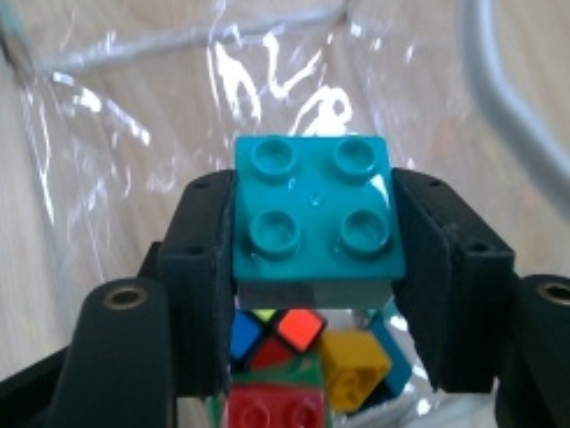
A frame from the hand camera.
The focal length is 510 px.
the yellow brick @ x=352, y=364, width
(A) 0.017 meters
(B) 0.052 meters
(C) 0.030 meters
(C)
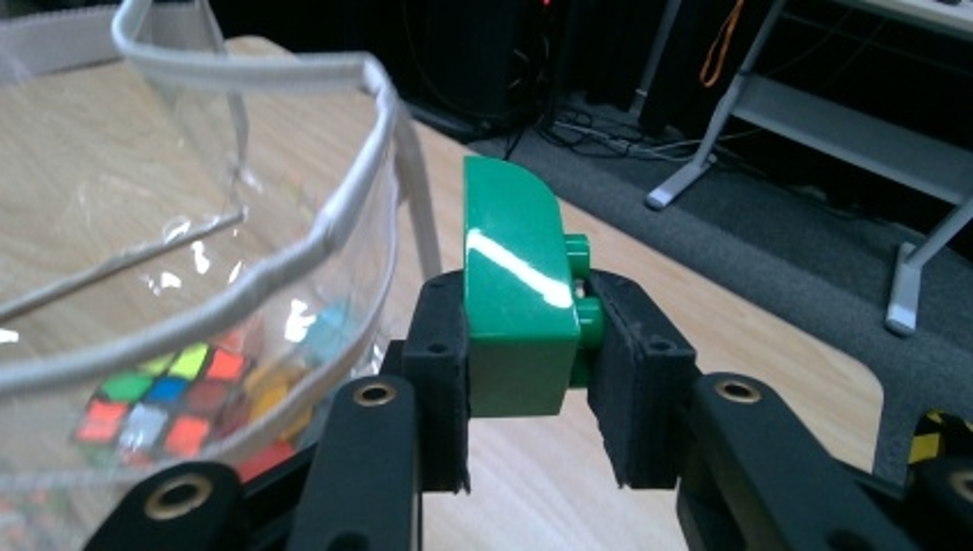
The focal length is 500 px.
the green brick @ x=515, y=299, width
0.019 meters
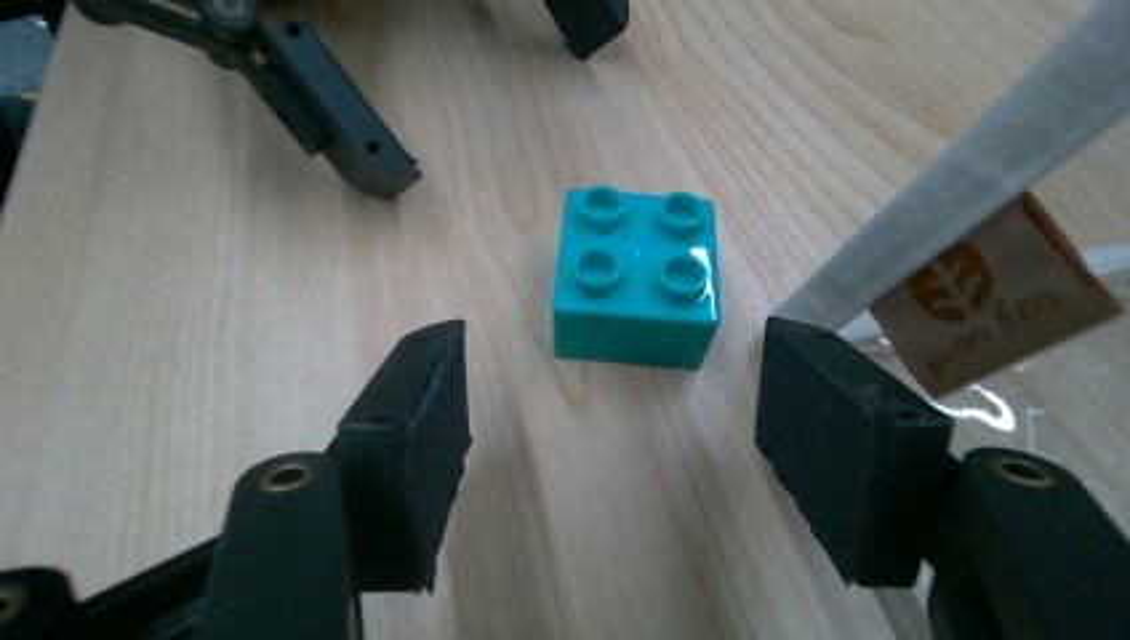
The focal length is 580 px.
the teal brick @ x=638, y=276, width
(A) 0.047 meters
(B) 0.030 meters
(B)
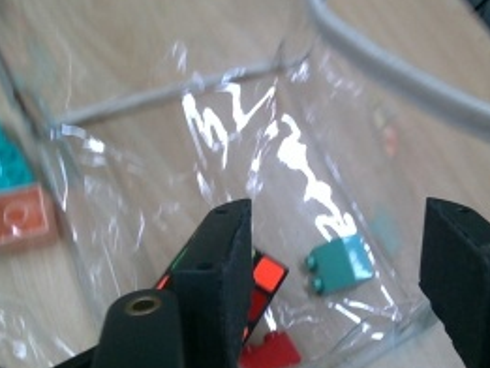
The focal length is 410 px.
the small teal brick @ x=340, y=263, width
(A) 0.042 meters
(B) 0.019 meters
(A)
